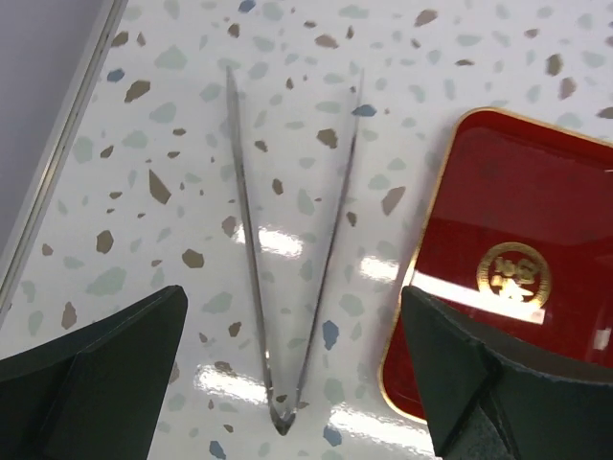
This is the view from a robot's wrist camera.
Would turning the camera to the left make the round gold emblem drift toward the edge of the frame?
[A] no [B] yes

[B] yes

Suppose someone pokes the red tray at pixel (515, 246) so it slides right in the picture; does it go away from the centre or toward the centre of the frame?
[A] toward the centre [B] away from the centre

[B] away from the centre

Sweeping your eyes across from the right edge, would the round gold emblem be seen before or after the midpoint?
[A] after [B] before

[B] before

